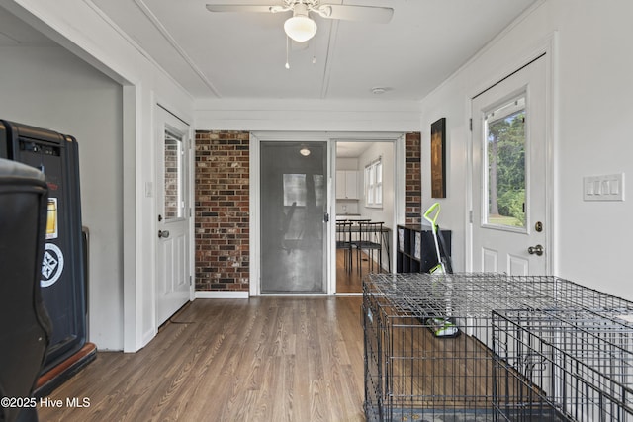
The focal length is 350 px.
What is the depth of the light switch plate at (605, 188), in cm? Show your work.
Endpoints: (582, 187), (624, 187)
Real span: about 19.9 cm
Apparent span = 624 - 582 = 42 px
Depth = focal length * real span / apparent span = 350 * 19.9 / 42 = 165.8 cm
